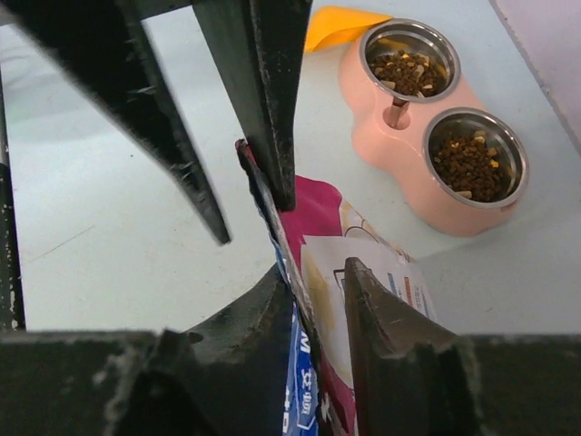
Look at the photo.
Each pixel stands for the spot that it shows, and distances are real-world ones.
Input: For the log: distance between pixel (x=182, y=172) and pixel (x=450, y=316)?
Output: 0.398 m
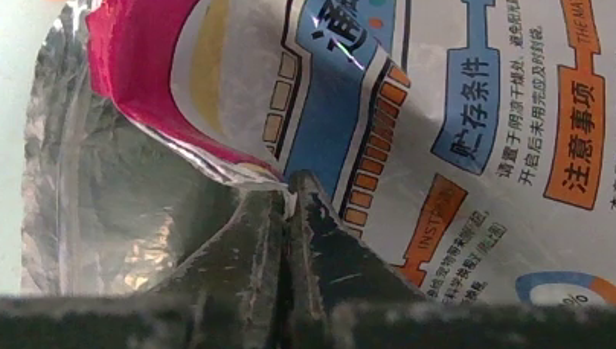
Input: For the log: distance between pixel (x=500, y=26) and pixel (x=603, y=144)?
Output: 0.034 m
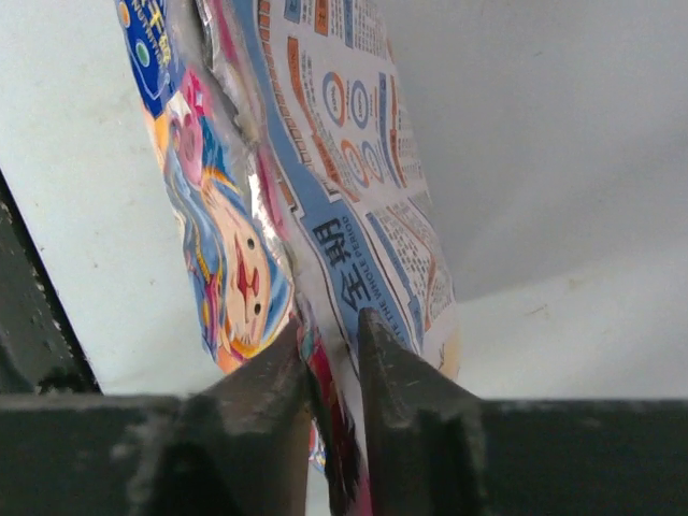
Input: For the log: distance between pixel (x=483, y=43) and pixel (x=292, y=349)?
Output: 0.401 m
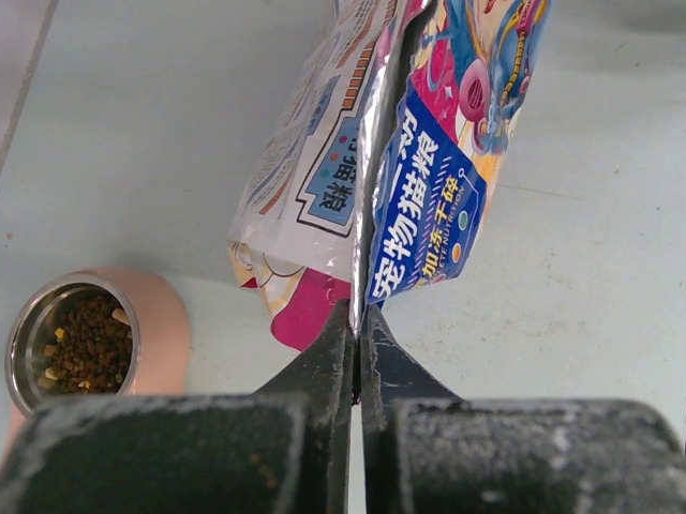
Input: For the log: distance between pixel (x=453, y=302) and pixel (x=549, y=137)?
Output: 0.170 m
